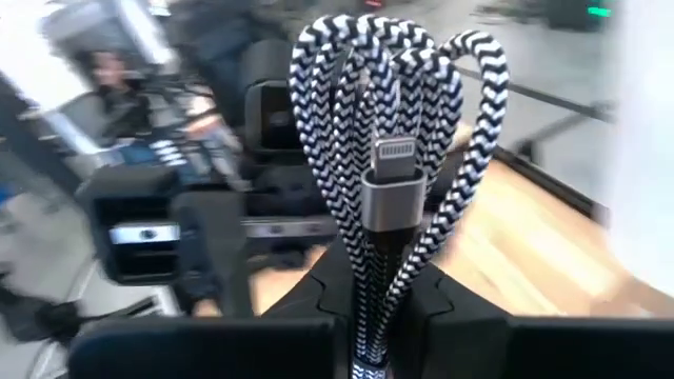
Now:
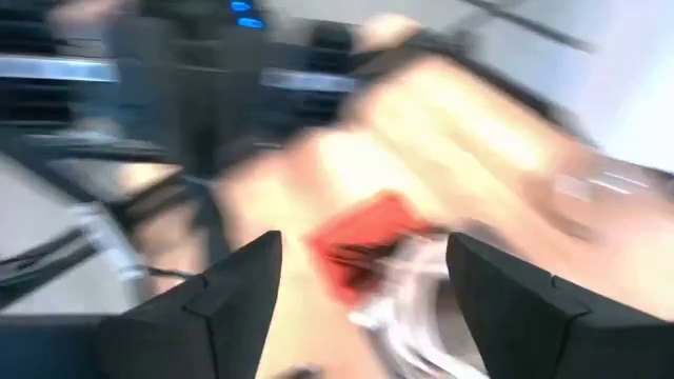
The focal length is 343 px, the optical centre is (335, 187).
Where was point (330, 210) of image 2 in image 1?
hidden
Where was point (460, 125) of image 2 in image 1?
[509, 235]
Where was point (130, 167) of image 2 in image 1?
hidden
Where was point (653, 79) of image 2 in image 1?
[664, 206]
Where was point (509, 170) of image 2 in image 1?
[561, 290]
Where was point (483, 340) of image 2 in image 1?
on the gripper
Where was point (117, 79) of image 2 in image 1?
moved
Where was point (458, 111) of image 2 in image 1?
[508, 219]
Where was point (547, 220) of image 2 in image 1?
hidden
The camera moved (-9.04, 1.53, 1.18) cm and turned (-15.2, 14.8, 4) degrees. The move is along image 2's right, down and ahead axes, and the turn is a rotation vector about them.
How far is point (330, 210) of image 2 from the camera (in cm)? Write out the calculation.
Same point in image 1: hidden, so can't triangulate
Estimated depth ≈ 57.8 cm
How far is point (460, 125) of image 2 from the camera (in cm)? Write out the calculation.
Same point in image 1: (509, 235)
Lens distortion: small
Without the rotation = (509, 235) rotated by (15.2, -14.8, -4) degrees = (408, 135)
Disparity in x = 408 - 460 = -52 px
Pixels from centre = 408 - 335 = 73 px
Depth = (focal length * move right - pixels from centre * move ahead) / disparity = (343 * (-9.04) - 73 * 1.18) / (-52) = (-3100.72 - 86.14) / (-52) = -3186.86 / (-52) = 61.3 cm
